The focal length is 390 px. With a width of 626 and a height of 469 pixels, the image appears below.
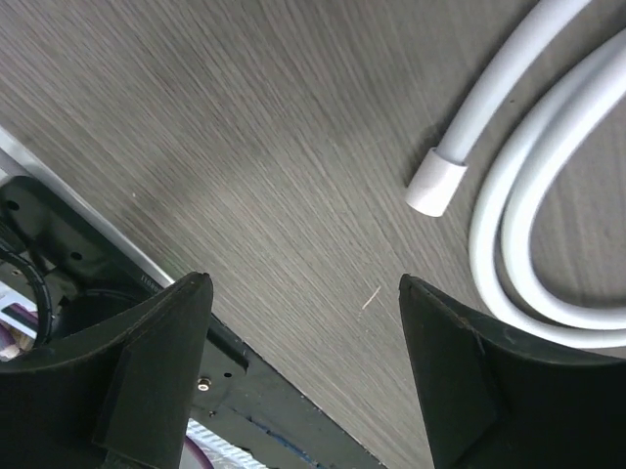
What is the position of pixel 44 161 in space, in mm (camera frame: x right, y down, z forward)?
(-136, -38, 192)

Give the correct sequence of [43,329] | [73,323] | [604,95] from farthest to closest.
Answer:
[43,329] → [73,323] → [604,95]

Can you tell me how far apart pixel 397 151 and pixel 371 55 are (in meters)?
0.049

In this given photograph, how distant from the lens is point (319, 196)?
20.9 centimetres

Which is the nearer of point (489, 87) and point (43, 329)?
point (489, 87)

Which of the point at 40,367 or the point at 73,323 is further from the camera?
the point at 73,323

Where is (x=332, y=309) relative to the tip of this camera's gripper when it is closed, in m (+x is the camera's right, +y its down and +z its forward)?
(0.016, 0.032, 0.115)

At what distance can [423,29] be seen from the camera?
160 millimetres

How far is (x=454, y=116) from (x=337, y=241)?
0.092 metres

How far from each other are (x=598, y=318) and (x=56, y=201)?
1.125 feet

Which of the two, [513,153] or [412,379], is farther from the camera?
[412,379]

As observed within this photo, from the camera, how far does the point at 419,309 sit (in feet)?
0.407

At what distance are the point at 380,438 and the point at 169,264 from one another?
283 mm

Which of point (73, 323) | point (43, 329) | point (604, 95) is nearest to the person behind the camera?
point (604, 95)

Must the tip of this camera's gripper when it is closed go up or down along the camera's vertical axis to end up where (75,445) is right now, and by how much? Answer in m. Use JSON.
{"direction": "down", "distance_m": 0.017}

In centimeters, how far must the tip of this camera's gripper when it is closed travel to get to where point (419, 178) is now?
8.2

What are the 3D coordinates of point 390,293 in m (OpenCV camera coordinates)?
(0.051, 0.038, 0.256)

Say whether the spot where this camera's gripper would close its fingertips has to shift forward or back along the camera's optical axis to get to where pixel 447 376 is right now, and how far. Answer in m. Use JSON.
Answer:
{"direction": "back", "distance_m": 0.050}

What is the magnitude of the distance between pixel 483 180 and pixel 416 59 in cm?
7.6

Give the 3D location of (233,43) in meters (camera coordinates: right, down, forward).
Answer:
(-0.034, -0.082, 0.161)

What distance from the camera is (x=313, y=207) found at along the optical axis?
0.697 feet

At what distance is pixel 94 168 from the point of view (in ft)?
0.639

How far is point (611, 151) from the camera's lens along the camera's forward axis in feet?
0.644

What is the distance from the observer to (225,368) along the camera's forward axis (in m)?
0.296

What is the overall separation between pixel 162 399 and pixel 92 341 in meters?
0.027

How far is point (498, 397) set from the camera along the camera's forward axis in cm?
7.4

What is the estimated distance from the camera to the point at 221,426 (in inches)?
13.84
